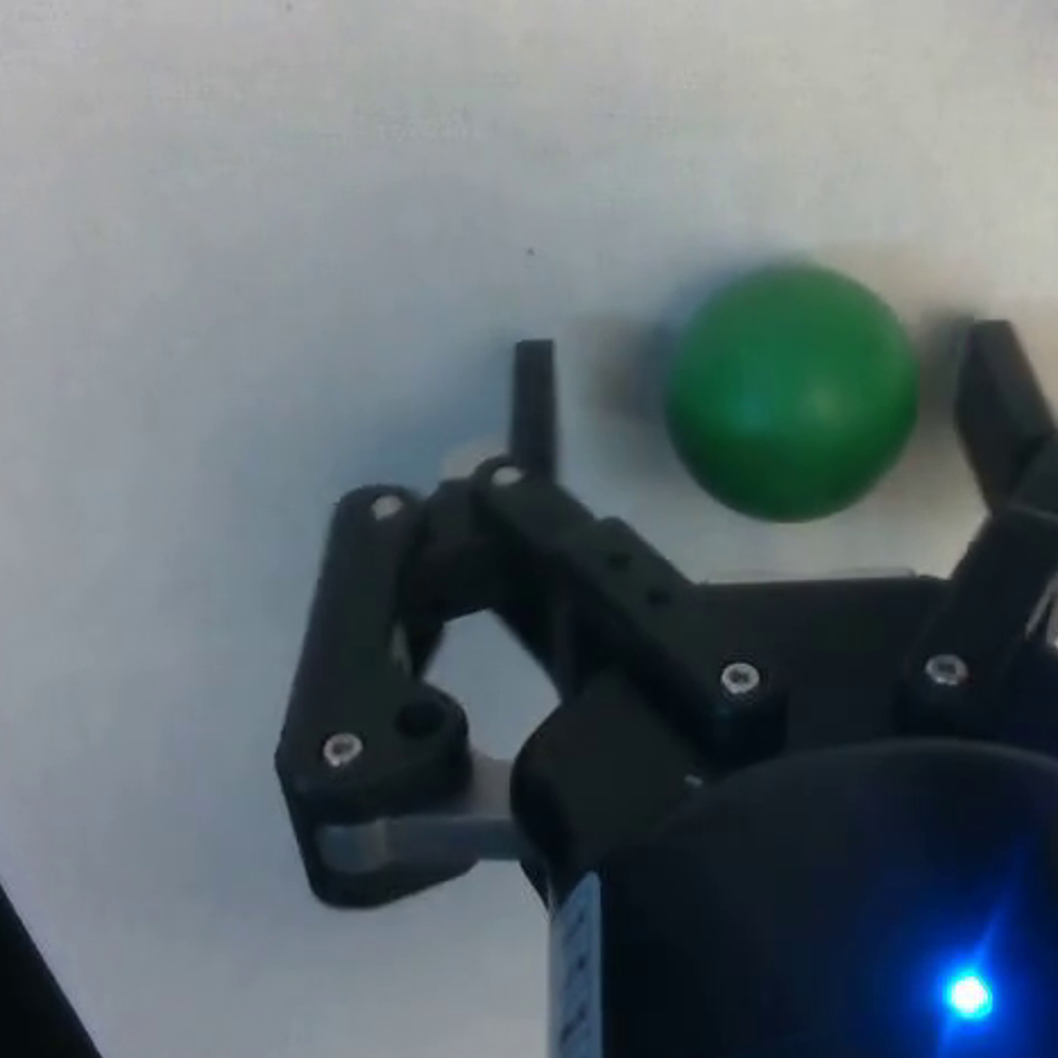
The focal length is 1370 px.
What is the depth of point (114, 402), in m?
0.276
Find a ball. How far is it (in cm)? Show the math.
Location: (789, 393)
Opposite edges: (718, 280), (861, 495)
Size in the image = √((861 - 718)² + (495 - 280)²) = 258 px
Actual size ≈ 4.5 cm
Distance = focal length · actual size / size in the image = 1370 · 4.5 / 258 = 23.9 cm
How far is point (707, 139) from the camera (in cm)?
23.4
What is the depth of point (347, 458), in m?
0.282
